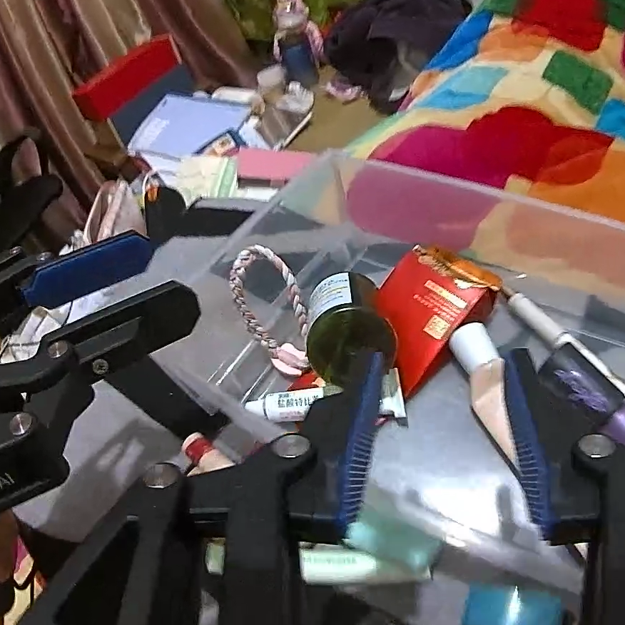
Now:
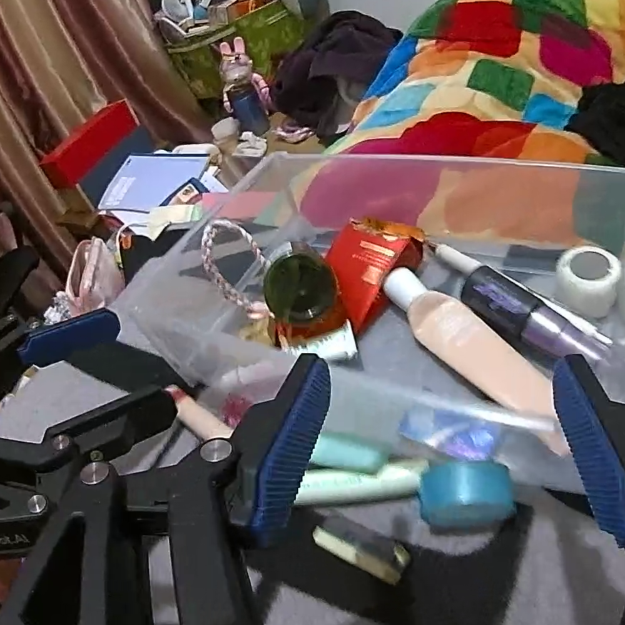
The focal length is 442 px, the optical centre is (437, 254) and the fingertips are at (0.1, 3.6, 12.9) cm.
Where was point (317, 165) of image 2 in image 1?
[380, 171]
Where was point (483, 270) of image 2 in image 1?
[566, 349]
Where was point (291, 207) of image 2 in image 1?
[341, 209]
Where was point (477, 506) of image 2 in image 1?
out of view
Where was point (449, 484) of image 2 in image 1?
[501, 611]
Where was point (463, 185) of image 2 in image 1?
[546, 230]
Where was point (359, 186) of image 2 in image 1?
[428, 206]
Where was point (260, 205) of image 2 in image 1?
[305, 200]
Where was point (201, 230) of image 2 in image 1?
[234, 254]
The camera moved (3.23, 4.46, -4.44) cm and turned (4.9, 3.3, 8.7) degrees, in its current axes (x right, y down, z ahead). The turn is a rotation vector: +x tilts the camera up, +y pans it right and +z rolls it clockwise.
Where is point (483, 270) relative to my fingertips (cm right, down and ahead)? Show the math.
In image 1: (566, 349)
Lens distortion: small
Corrected for the turn = (566, 349) rotated by (-4.9, -3.3, -8.7) degrees = (557, 368)
Shift in y = 368 - 270 = 98 px
Pixels from centre = 368 - 254 = 114 px
Depth = (focal length * move down - pixels from centre * move ahead) / shift = (442 * 4.46 - 114 * (-4.44)) / 98 = (1971.32 - (-506.16)) / 98 = 2477.48 / 98 = 25.3 cm
Right of the camera = (x - centre x) * depth / focal length = (483 - 437) * 25.3 / 442 = 2.6 cm
Down from the camera = (y - centre y) * depth / focal length = (270 - 254) * 25.3 / 442 = 0.9 cm
Offset = (right, down, depth) - fingertips = (2.6, 0.9, 25.3) - (0.1, 3.6, 12.9) = (2.5, -2.7, 12.4) cm
Between the fingers? no
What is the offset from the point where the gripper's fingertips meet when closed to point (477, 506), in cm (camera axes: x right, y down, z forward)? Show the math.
In image 1: out of view, so can't triangulate
Depth by eye ≈ 14.8 cm
Right of the camera ≈ 1.5 cm
Down from the camera ≈ 9.6 cm
Offset = (right, down, depth) - fingertips = (1.5, 9.6, 14.8) - (0.1, 3.6, 12.9) = (1.4, 6.0, 1.9) cm
Between the fingers? no
